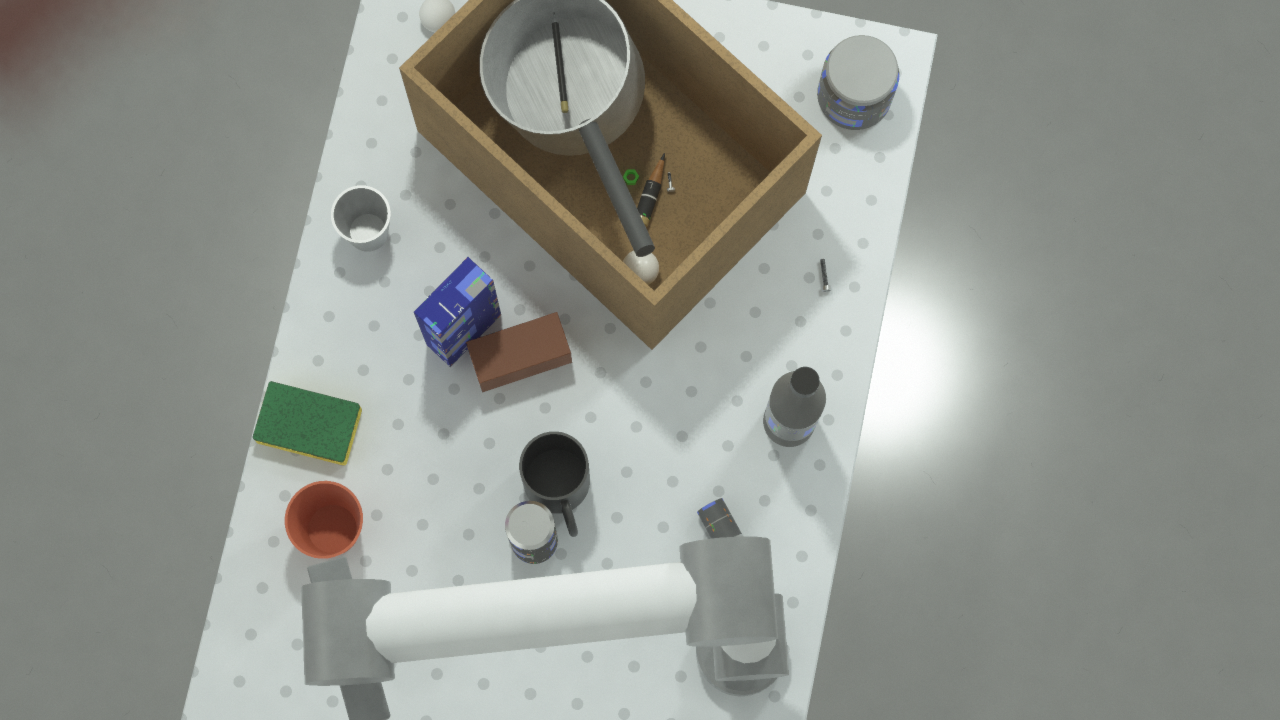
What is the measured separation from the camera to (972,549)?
3.263 m

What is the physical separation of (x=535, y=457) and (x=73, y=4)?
4.387ft

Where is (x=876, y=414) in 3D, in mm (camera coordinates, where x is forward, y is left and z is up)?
(3304, -349, -80)

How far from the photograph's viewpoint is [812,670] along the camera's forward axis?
2.495 meters

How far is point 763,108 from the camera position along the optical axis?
2440mm

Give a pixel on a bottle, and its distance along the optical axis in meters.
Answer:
[794,407], 2.383 meters

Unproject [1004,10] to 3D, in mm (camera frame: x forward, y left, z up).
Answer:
(3438, -560, 537)

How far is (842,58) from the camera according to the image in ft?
8.347

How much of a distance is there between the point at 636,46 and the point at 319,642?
0.998 meters

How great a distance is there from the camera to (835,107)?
2.572 meters

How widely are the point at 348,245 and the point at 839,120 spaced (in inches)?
23.15

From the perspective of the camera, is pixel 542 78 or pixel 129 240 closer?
pixel 542 78

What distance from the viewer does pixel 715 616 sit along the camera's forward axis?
1.835 metres

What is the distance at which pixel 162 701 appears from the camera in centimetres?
320.9

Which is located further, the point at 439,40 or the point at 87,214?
the point at 87,214

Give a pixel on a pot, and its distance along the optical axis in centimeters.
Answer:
[589, 81], 254.2 centimeters

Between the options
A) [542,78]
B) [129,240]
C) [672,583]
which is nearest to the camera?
[672,583]

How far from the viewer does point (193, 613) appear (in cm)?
323.5

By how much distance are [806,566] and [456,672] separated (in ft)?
1.343
